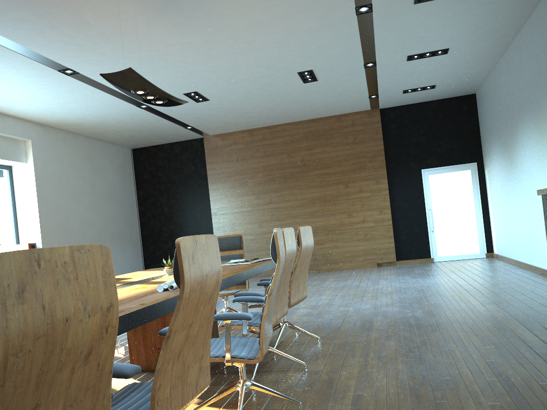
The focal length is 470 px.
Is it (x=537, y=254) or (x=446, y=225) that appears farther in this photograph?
(x=446, y=225)

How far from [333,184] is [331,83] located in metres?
3.12

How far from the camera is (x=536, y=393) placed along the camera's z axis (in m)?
2.76

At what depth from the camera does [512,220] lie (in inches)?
346

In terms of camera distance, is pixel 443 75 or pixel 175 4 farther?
pixel 443 75

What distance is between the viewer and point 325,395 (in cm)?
309

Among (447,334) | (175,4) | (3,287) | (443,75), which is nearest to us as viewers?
(3,287)

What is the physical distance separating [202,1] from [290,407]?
14.3ft

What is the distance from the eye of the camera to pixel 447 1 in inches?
232

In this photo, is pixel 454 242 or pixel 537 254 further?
pixel 454 242

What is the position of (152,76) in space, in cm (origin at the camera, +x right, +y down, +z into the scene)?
(-188, -235, 737)

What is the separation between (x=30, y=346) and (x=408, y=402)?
2382 mm

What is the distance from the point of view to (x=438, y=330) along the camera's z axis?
4.51 meters

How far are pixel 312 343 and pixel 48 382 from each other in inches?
143

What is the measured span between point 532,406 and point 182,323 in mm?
2007

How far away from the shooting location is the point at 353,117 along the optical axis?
36.8 feet

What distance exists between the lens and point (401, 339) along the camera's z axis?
4299 mm

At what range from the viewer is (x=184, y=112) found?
9681mm

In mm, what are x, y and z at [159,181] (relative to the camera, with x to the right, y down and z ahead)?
(-3003, -1207, 12518)

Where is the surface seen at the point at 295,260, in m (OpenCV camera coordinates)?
(0.54, 0.82, 11.60)

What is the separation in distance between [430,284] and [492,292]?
1.36 metres

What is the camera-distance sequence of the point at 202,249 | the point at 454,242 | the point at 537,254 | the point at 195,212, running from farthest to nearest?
the point at 195,212 → the point at 454,242 → the point at 537,254 → the point at 202,249

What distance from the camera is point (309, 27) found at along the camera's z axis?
244 inches
